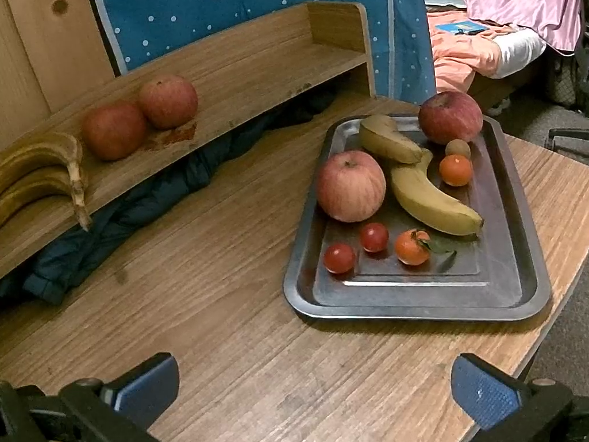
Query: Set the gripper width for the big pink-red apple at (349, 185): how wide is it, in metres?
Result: Probably around 0.062 m.
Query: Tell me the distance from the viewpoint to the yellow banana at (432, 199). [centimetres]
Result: Depth: 35.0 cm.
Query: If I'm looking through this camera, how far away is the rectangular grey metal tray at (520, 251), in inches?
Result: About 12.6 in from the camera.
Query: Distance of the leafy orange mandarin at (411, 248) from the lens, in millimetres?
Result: The camera is 324 mm from the leafy orange mandarin at (411, 248).
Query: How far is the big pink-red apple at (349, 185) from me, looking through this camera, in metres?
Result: I'd estimate 0.352 m.
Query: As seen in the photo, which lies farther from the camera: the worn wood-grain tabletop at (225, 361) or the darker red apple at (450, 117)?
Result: Farther: the darker red apple
